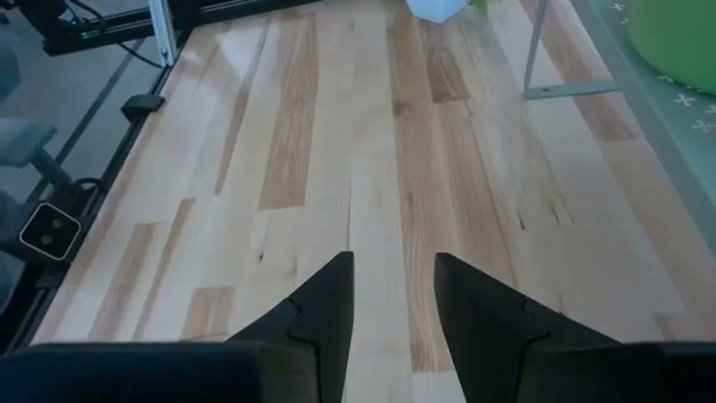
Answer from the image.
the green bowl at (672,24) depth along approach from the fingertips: 66 millimetres
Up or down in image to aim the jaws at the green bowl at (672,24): up
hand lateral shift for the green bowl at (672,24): right by 115 millimetres
